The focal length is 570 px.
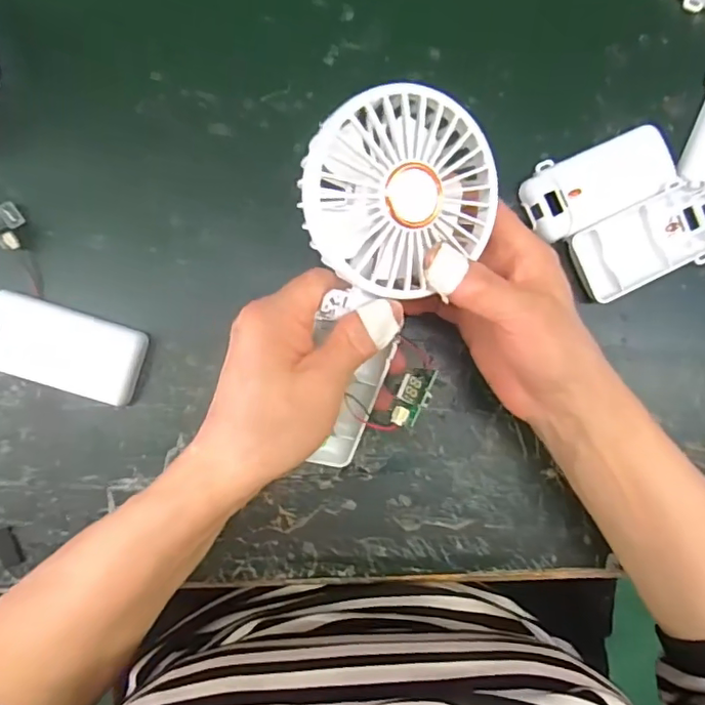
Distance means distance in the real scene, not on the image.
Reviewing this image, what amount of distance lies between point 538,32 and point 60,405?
1.186ft

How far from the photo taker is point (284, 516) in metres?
0.338

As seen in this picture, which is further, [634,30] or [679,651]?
[634,30]

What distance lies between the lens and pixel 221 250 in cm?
34.5

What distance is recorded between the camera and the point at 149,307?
1.118ft

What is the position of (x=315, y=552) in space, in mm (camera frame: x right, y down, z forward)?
(-22, 120, 337)

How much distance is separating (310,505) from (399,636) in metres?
0.091

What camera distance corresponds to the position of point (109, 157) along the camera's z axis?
0.342 metres

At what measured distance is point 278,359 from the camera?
241mm

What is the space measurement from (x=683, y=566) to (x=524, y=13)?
329mm

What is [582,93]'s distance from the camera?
0.359m

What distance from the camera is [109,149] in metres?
0.342

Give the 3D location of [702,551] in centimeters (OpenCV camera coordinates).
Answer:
(16.9, 9.7, 26.2)

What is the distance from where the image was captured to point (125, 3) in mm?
347

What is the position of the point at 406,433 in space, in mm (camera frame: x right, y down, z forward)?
(33, 50, 341)

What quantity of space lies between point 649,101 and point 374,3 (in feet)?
0.595

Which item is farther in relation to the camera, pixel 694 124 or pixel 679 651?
pixel 694 124

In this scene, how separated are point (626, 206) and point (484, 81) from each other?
0.115 metres

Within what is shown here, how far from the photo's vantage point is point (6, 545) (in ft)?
1.097

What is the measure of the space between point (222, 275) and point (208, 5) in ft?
0.516
